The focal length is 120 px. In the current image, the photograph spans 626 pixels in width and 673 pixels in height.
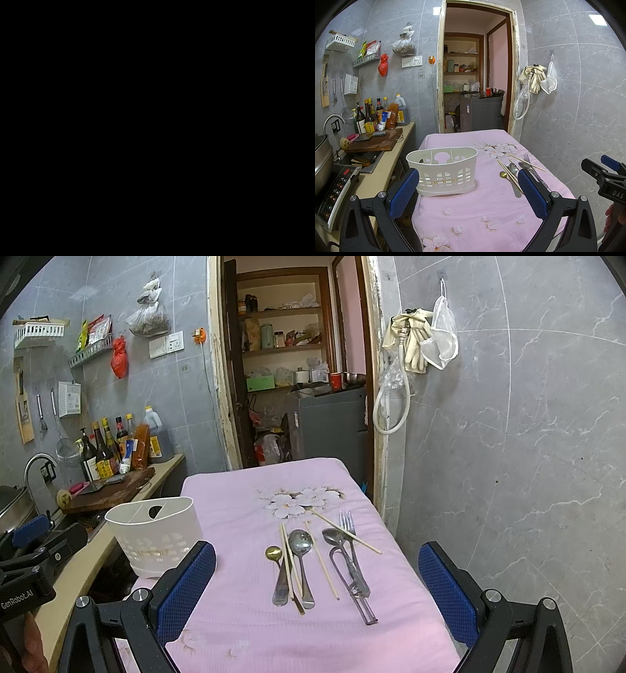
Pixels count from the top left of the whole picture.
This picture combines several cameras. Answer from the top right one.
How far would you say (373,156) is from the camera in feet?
1.465

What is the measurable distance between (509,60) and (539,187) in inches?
50.20

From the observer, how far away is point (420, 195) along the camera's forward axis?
306 mm

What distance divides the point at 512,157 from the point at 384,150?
605 mm

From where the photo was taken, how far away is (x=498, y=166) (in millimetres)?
440

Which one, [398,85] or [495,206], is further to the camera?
[398,85]

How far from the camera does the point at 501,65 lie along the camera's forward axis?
1453 mm

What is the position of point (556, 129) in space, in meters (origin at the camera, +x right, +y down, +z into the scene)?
(0.682, -0.042, 0.740)

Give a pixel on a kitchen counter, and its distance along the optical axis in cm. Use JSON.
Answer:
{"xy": [373, 174], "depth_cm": 33.6}

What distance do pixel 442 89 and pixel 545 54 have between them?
36.66 inches

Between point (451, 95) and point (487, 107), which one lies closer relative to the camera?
point (487, 107)

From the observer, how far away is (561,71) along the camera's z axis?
57.9cm

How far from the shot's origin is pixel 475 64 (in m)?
2.035

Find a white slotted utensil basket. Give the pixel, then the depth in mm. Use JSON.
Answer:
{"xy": [442, 171], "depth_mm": 273}

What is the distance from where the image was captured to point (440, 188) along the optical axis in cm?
29.8

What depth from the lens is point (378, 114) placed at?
750 millimetres

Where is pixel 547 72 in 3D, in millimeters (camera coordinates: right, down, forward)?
(626, -503, 706)

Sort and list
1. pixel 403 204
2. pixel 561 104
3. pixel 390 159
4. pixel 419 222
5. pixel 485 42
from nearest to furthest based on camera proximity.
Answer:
1. pixel 403 204
2. pixel 419 222
3. pixel 390 159
4. pixel 561 104
5. pixel 485 42

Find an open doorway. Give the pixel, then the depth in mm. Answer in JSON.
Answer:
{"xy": [476, 87], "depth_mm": 2082}

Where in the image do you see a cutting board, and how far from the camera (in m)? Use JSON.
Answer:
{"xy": [373, 141], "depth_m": 0.523}

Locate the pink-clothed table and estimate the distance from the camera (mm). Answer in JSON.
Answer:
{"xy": [470, 213], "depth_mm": 258}

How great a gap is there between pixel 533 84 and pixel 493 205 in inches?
37.15

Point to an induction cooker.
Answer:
(332, 193)
